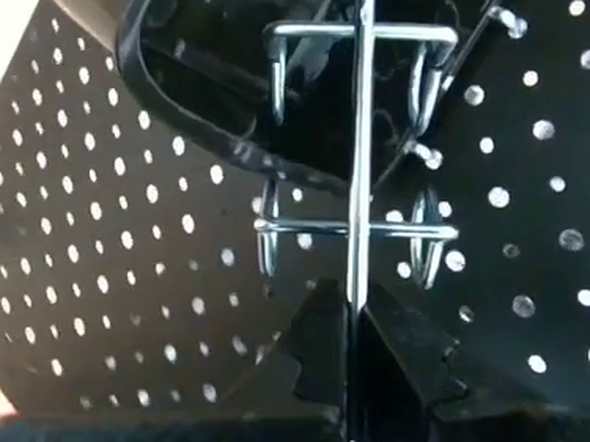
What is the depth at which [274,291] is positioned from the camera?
232 millimetres

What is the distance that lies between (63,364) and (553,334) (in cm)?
25.7

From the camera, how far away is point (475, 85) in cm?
18.8

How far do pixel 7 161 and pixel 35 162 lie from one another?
0.025 m

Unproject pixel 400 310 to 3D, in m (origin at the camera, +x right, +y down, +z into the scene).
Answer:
(0.018, 0.015, 0.086)

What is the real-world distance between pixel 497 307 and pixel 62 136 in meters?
0.244

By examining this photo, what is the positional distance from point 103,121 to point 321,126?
0.491 ft

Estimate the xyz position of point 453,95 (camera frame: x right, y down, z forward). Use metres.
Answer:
(0.060, -0.048, 0.192)

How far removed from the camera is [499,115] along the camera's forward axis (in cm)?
18.5

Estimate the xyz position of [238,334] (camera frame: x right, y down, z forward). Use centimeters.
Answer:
(-2.7, 5.4, 24.2)

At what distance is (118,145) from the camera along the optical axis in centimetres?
26.9

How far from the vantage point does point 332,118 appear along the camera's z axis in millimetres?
178

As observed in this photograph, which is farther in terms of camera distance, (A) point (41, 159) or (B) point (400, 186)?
(A) point (41, 159)

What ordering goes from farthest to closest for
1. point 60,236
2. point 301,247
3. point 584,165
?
point 60,236, point 301,247, point 584,165

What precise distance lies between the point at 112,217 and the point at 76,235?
30 mm

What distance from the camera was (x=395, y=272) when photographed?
203mm

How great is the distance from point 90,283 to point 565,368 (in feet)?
0.771

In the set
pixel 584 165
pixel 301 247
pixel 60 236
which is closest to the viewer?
pixel 584 165

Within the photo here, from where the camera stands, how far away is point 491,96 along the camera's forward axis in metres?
0.186

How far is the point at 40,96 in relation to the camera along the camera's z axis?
29.3cm

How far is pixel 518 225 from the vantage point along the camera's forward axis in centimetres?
18.5

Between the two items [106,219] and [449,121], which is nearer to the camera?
[449,121]
